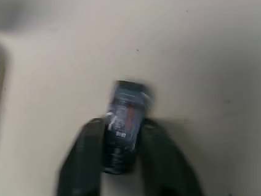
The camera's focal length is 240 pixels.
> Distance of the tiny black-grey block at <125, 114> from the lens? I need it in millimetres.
112 mm
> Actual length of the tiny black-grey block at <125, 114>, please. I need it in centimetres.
4.4 cm
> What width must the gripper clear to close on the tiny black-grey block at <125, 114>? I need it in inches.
0.6 in
